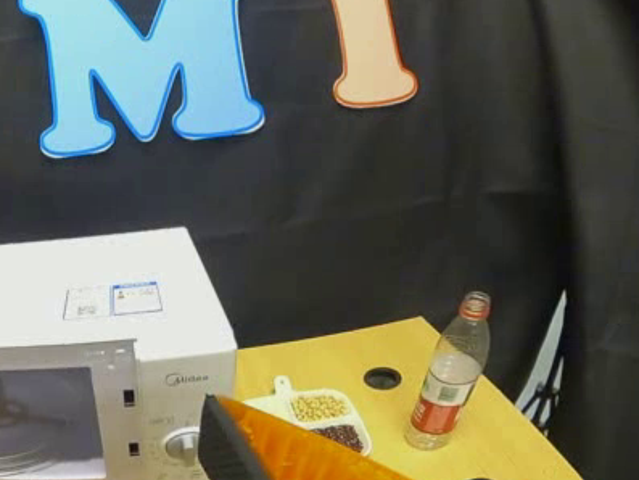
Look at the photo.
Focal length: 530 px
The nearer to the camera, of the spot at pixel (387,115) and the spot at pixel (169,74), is the spot at pixel (169,74).
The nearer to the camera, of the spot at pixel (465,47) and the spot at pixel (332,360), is the spot at pixel (332,360).
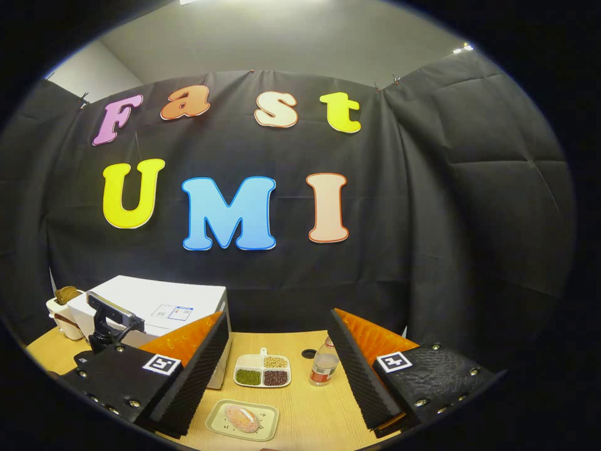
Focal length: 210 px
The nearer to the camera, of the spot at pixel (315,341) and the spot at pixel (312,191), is the spot at pixel (315,341).
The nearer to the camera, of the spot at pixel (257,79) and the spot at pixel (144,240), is the spot at pixel (144,240).
